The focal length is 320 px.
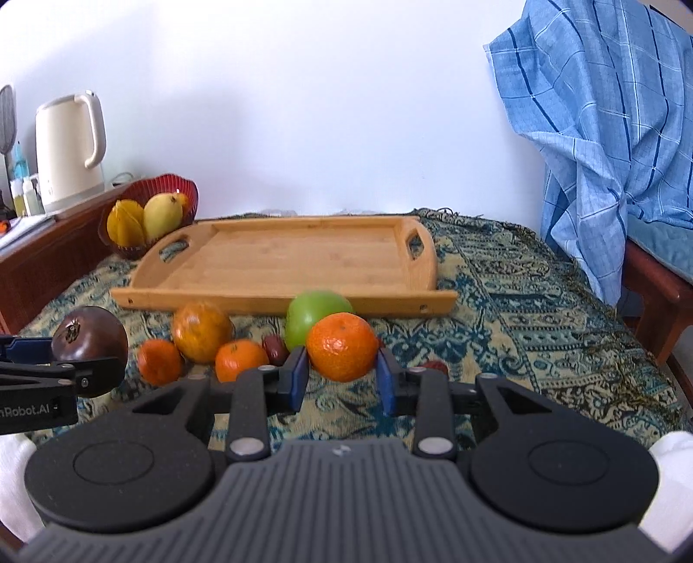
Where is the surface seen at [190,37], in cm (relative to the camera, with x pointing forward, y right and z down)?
(55.2, -37.0, -57.7)

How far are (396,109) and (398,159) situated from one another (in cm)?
11.3

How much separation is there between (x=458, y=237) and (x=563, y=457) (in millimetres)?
486

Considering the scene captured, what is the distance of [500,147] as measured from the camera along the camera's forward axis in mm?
625

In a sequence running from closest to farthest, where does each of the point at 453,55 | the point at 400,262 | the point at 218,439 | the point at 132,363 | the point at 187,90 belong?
the point at 218,439, the point at 132,363, the point at 400,262, the point at 453,55, the point at 187,90

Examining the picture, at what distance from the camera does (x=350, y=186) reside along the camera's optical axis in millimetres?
702

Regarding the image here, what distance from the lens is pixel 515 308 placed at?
30.7cm

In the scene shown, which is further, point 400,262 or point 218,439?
point 400,262

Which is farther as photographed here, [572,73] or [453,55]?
[453,55]

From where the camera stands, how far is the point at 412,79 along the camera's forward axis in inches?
22.88

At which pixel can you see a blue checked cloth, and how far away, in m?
(607, 143), 0.389 m

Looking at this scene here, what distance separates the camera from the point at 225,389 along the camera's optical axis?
0.091 meters

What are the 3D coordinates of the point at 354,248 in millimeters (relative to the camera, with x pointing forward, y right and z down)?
(438, 15, -39)

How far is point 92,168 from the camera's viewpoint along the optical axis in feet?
1.633

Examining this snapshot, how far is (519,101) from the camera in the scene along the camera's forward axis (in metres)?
0.516

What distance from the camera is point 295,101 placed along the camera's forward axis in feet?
2.051

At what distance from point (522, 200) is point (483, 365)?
593 mm

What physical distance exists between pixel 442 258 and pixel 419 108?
0.386m
